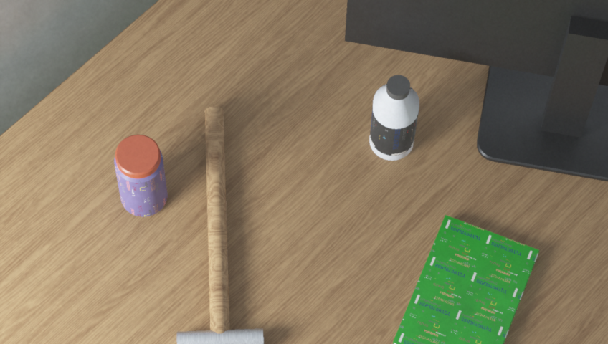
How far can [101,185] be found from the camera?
2.552 metres

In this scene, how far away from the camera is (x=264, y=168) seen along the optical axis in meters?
2.566

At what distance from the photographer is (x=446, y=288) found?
2.483m

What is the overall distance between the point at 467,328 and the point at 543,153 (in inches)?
10.84

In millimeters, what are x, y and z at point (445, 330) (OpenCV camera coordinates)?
(182, 203, 2459)

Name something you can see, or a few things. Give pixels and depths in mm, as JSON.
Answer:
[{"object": "hammer", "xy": [218, 245], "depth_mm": 2490}, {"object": "jar", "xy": [140, 175], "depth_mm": 2417}]

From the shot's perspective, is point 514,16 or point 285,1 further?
point 285,1

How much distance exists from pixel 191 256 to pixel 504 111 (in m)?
0.469

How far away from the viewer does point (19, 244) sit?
2.515 meters

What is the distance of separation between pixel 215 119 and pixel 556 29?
1.580 feet

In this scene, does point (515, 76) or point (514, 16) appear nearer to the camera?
point (514, 16)

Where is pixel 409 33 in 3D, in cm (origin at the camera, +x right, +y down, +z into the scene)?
(13.6, -17.9, 246.6)

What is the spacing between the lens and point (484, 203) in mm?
2548

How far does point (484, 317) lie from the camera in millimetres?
2467

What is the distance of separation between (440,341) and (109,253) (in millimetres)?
448

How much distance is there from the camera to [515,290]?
97.75 inches

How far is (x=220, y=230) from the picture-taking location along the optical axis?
250.0cm
